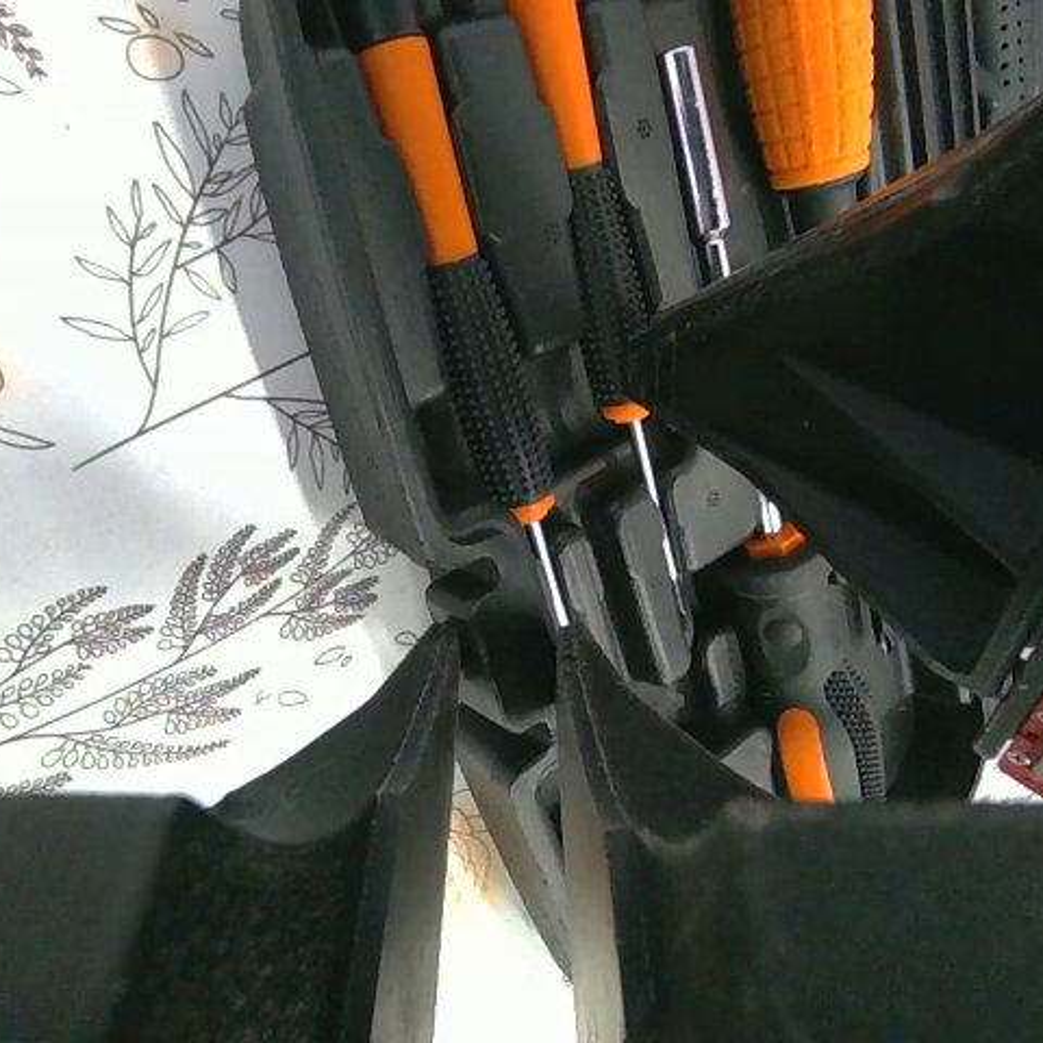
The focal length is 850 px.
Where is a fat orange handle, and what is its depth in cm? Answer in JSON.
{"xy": [805, 48], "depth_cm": 15.8}
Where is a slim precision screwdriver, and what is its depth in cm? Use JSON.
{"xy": [500, 422], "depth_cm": 13.8}
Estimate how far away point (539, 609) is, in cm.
14.7
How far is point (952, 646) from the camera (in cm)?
11.2
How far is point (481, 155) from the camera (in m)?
0.130
